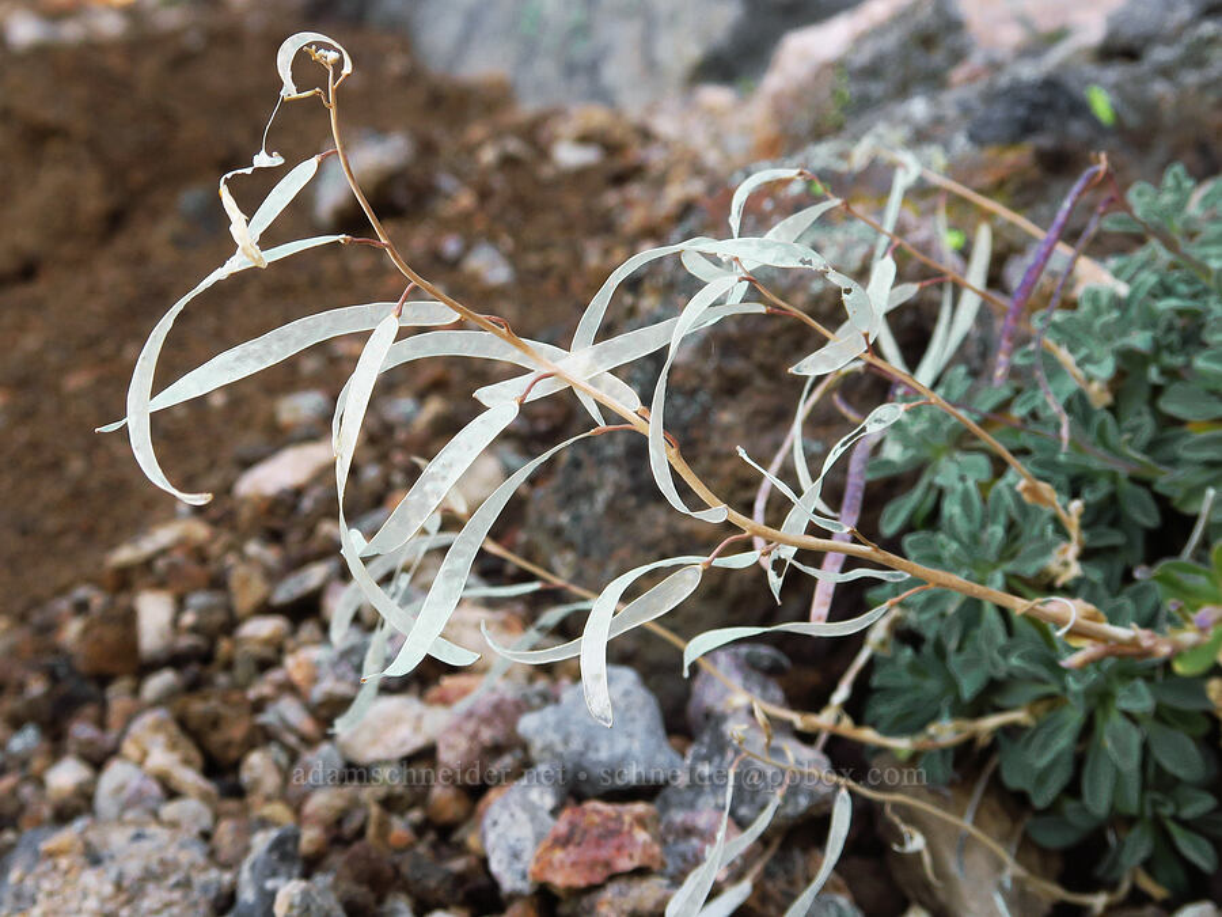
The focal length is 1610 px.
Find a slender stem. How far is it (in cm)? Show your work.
Location: (733, 516)
Edges: (333, 136), (1168, 652)
Size in pixels = √((1168 - 333)² + (652 - 136)²) = 982 px
True size ≈ 12.2 cm
Distance from the camera = focal length · true size / size in pixels = 1610 · 12.2 / 982 = 20.0 cm
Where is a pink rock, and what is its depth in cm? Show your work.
Location: (598, 844)
Edges: (531, 866), (656, 826)
Size in pixels = √((656 - 531)² + (866 - 826)²) = 131 px
True size ≈ 2.0 cm
Distance from the camera = focal length · true size / size in pixels = 1610 · 2.0 / 131 = 24.6 cm
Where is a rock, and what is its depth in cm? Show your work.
Location: (602, 743)
Edges: (517, 727), (678, 754)
Size in pixels = √((678 - 517)² + (754 - 727)²) = 163 px
True size ≈ 2.7 cm
Distance from the camera = focal length · true size / size in pixels = 1610 · 2.7 / 163 = 26.7 cm
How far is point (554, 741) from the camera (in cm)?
26.4
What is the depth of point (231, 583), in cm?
33.6
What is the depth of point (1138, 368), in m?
0.277
